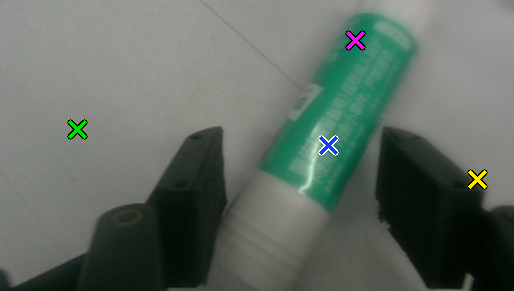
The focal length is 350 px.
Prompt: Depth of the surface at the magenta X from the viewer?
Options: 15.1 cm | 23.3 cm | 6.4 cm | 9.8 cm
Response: 9.8 cm

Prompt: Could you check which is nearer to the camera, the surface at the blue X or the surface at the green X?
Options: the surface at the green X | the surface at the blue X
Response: the surface at the blue X

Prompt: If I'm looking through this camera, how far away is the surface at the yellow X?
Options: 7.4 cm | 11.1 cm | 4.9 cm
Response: 11.1 cm

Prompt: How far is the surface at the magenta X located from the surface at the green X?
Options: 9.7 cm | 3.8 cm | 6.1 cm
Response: 9.7 cm

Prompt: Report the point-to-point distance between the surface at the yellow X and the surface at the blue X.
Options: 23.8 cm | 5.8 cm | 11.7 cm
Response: 5.8 cm

